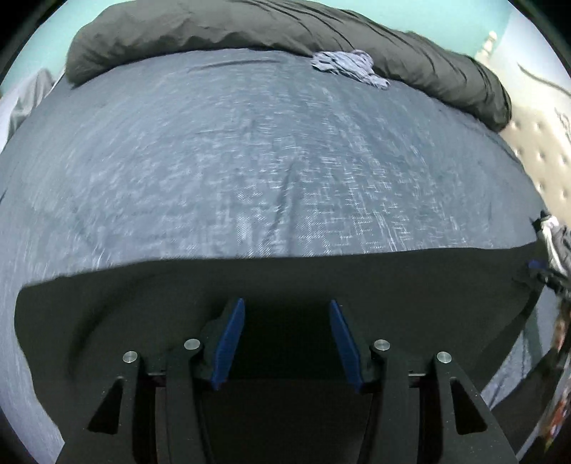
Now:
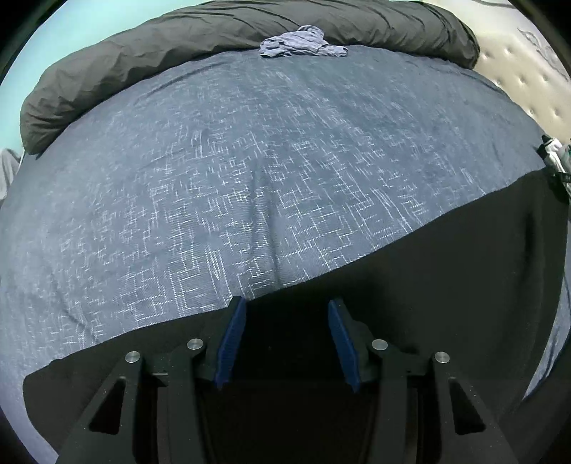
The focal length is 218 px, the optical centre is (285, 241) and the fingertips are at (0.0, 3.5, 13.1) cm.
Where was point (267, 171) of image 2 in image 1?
[298, 172]
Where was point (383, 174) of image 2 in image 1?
[385, 202]
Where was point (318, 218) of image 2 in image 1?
[329, 219]
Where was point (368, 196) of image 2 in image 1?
[369, 214]
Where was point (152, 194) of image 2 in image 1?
[199, 159]
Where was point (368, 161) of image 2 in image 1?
[377, 189]
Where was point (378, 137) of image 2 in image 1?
[391, 171]
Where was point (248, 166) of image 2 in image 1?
[284, 163]
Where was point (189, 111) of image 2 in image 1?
[241, 98]
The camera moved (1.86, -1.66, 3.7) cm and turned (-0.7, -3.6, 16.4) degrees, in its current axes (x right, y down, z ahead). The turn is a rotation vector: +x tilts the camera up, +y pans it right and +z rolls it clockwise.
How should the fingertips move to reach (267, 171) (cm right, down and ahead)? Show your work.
Match in image 1: (298, 172)
Lens distortion: small
Corrected for the turn = (298, 172) rotated by (0.7, 3.6, -16.4) degrees = (291, 166)
Parallax in x = 291 − 267 = 24 px
Pixels from centre = 291 − 285 = 6 px
Depth = (focal length × move right − pixels from centre × move ahead) ÷ parallax = (218 × 1.86 − 6 × 3.7) ÷ 24 = (405.48 − 22.2) ÷ 24 = 383.28 ÷ 24 = 16.0 cm
Right of the camera ≈ -1.4 cm
Down from the camera ≈ -5.3 cm
From the fingertips = (right, down, depth) − fingertips = (-1.4, -5.3, 16.0) − (0.0, 3.5, 13.1) = (-1.4, -8.8, 2.9) cm
Between the fingers? no
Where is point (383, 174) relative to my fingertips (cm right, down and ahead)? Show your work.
Match in image 1: (385, 202)
Lens distortion: too large to triangulate
Depth ≈ 15.8 cm
Right of the camera ≈ 7.8 cm
Down from the camera ≈ -5.4 cm
From the fingertips = (right, down, depth) − fingertips = (7.8, -5.4, 15.8) − (0.0, 3.5, 13.1) = (7.8, -8.9, 2.7) cm
Between the fingers? no
